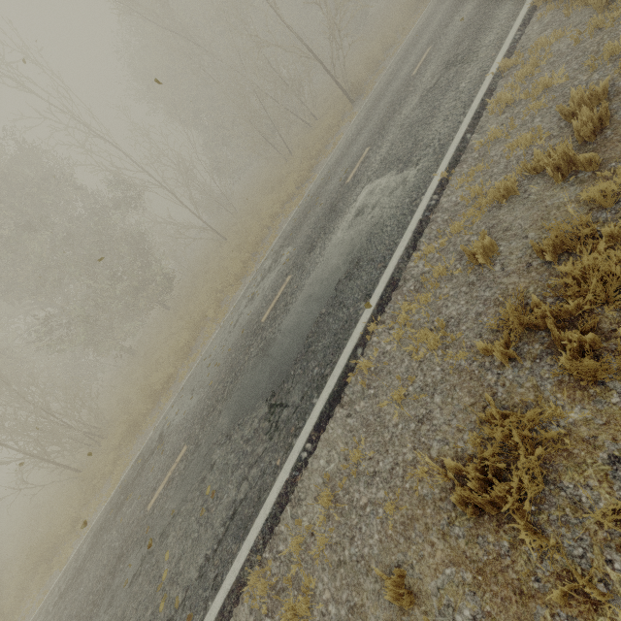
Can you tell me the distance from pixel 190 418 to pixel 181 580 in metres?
3.73

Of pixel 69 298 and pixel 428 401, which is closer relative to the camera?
pixel 428 401

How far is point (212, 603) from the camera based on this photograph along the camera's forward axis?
4.27m

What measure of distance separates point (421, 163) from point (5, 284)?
19428 millimetres

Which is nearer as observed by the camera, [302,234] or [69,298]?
[302,234]

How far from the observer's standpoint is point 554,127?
15.6ft

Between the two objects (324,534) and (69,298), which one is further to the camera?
(69,298)

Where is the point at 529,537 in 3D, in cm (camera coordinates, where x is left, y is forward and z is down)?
(-174, 247, 180)

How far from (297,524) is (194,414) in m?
4.98

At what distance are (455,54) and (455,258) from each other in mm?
7931

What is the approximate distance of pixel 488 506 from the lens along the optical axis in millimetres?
2633

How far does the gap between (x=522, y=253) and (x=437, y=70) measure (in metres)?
8.36

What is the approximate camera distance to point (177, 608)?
182 inches

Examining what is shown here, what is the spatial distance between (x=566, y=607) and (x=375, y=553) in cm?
161

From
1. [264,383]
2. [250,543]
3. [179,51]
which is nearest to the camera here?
[250,543]

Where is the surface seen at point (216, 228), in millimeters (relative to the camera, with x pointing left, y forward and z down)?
(8797, 29172, -7703)

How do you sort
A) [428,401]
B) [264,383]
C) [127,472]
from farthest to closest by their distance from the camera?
1. [127,472]
2. [264,383]
3. [428,401]

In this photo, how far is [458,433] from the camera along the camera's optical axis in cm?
330

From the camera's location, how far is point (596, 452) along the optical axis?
2.47 meters

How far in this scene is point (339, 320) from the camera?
578 centimetres

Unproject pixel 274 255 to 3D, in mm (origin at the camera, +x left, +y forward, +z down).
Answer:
(1294, 11039, -1949)

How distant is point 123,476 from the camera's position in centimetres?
985

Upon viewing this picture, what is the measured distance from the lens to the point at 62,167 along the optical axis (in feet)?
65.7
